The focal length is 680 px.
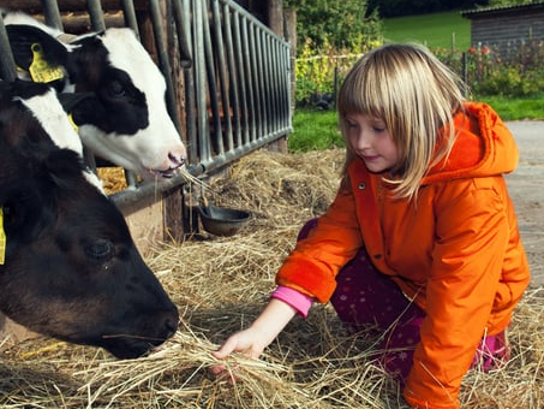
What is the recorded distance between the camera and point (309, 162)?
7.27m

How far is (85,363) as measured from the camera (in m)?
2.30

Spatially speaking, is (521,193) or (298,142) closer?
(521,193)

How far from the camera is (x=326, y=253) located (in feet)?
7.72

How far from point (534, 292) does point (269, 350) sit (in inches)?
53.0

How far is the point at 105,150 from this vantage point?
3.86 m

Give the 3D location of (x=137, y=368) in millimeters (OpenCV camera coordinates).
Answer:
(-405, 494, 2034)

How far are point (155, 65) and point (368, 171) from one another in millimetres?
2108

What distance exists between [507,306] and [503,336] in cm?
21

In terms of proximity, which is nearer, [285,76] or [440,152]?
[440,152]

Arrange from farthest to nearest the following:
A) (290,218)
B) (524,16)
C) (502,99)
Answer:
(524,16) > (502,99) > (290,218)

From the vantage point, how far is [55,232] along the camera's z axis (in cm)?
194

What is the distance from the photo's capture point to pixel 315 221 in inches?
104

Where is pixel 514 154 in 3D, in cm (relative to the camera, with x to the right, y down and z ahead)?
(73, -15, 211)

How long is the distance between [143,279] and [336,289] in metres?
0.79

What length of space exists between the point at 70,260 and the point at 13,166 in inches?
12.6

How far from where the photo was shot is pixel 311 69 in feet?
78.9

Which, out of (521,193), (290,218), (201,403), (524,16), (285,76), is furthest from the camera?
(524,16)

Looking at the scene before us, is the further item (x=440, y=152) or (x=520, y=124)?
(x=520, y=124)

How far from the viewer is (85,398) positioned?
198 cm

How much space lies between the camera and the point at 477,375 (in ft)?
7.12

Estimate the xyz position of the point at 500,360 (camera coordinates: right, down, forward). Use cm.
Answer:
(77, 53, 236)

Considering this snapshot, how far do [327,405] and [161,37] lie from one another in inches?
110
